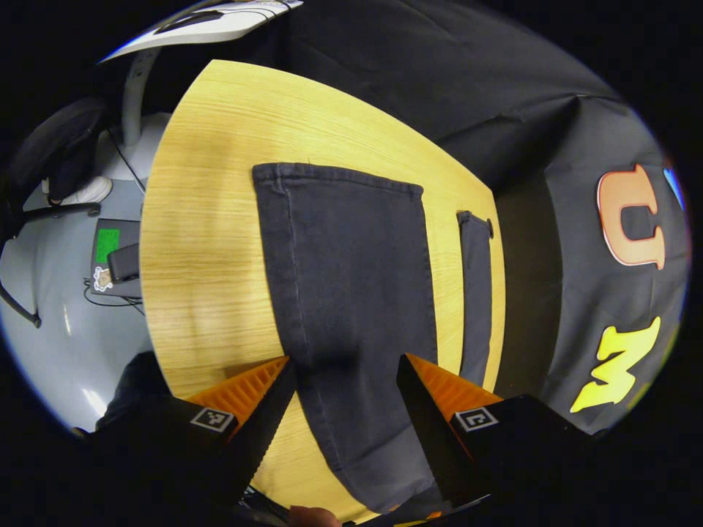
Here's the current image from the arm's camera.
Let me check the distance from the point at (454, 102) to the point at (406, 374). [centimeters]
Around 75.6 cm.
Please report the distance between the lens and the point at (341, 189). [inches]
Maybe 7.5 in.
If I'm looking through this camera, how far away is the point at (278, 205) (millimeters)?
I'd say 153 mm.
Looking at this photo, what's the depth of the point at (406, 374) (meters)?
Its depth is about 0.134 m.
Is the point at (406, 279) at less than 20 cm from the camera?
No.
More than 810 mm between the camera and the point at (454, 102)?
No.
